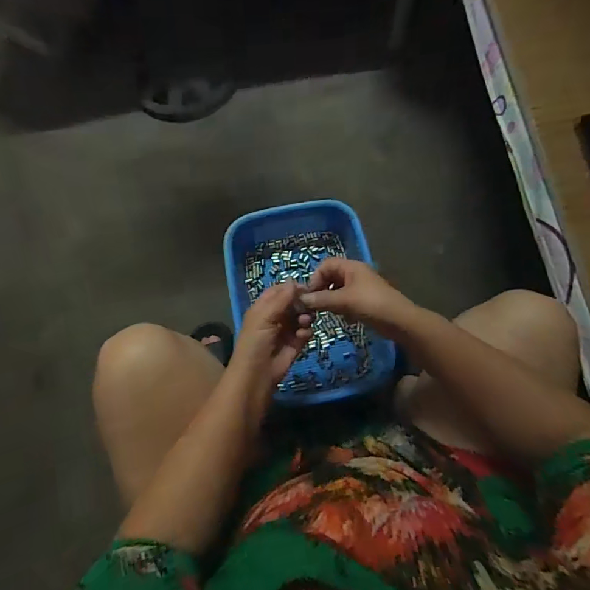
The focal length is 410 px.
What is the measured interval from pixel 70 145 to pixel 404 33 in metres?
0.87

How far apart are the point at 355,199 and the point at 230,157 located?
0.38m

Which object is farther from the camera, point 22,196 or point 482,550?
point 22,196

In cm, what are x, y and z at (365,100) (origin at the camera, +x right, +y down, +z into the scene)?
(19.4, -53.3, 110.7)

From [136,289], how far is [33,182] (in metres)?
0.36

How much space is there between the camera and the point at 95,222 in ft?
3.56

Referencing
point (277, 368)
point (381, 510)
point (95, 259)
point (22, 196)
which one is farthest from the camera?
point (95, 259)

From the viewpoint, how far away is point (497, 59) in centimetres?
61.9

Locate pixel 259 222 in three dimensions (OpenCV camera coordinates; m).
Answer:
(-0.058, -0.118, 0.665)

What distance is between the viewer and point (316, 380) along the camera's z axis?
1.992 ft

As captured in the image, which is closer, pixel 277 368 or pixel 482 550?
pixel 482 550

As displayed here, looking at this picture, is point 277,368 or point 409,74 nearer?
point 277,368

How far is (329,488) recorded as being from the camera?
445 millimetres

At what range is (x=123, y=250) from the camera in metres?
1.14

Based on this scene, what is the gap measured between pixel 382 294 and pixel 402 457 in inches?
8.54

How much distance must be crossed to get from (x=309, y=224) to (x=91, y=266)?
0.73 meters

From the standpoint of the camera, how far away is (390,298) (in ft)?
1.40

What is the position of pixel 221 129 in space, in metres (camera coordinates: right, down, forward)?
(-0.205, -0.460, 1.124)

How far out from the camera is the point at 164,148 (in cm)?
109.8

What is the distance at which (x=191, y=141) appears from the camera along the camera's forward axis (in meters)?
1.11

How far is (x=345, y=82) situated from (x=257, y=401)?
0.99 m

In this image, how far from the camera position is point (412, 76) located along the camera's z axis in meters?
1.01

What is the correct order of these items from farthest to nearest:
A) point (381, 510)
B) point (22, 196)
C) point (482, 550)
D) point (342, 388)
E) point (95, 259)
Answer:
point (95, 259)
point (22, 196)
point (342, 388)
point (381, 510)
point (482, 550)
